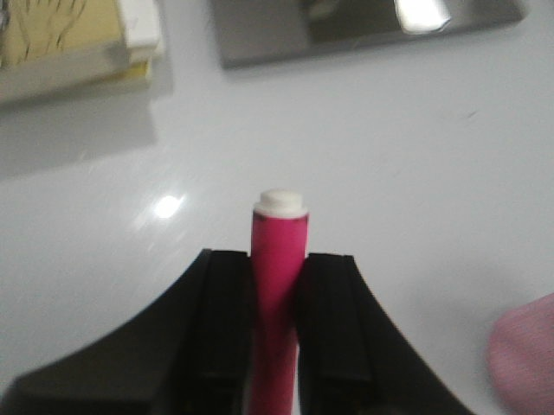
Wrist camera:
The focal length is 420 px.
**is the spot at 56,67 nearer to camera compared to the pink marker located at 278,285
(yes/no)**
No

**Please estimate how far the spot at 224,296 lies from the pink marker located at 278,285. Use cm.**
1.8 cm

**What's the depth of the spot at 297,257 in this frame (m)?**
0.108 m

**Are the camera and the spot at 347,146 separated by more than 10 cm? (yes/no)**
Yes

